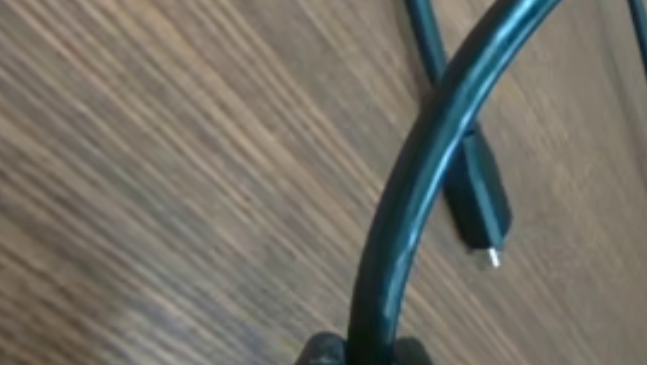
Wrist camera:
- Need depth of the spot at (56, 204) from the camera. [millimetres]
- It's about 105 mm away.
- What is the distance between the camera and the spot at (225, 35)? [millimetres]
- About 132 mm from the camera.
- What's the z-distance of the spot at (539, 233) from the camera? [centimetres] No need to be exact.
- About 23 cm.
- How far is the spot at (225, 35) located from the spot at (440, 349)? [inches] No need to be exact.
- About 3 in.
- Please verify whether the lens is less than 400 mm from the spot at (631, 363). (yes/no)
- yes
